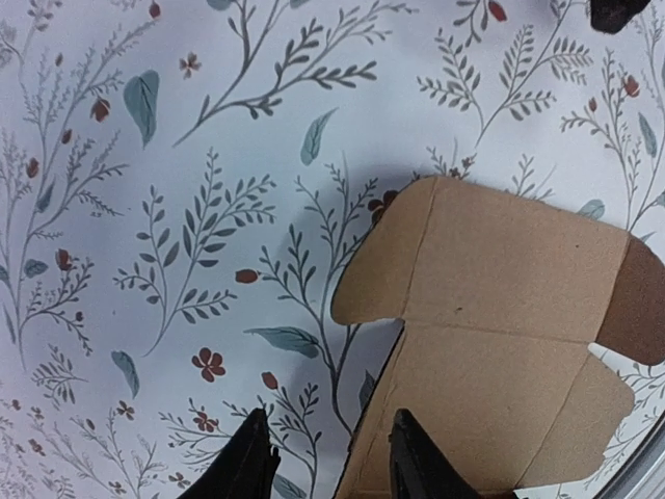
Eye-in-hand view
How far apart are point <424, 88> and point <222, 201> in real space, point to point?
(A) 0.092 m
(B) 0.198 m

A

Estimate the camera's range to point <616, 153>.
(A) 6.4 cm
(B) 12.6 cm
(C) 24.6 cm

B

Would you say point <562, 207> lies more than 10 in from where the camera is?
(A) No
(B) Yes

A

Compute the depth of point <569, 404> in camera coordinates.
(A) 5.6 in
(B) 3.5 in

A

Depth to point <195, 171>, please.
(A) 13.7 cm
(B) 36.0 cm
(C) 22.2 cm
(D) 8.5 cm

A

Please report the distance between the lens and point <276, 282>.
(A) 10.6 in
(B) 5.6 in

B

